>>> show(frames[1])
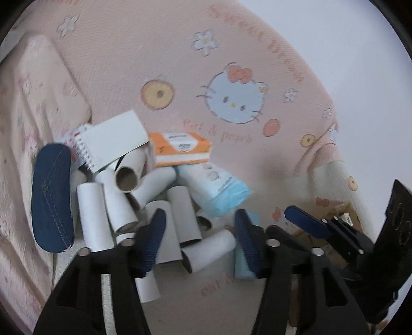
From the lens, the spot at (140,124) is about 27.4 centimeters away.
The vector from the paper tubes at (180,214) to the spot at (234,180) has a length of 10.7 centimeters.
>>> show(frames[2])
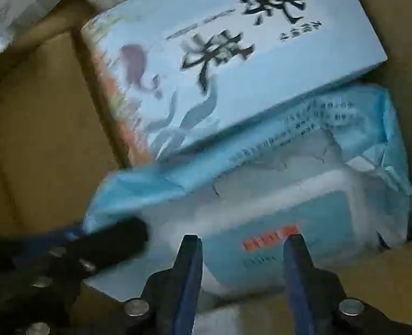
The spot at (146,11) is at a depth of 14.9 centimeters.
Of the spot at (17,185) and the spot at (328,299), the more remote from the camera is the spot at (17,185).
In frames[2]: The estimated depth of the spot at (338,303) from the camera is 7.8 centimeters.
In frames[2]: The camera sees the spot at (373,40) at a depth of 12.6 centimeters.
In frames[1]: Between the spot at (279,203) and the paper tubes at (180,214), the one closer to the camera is the paper tubes at (180,214).
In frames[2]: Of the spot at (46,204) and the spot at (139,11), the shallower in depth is the spot at (139,11).
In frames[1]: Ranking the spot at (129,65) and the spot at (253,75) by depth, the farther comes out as the spot at (253,75).
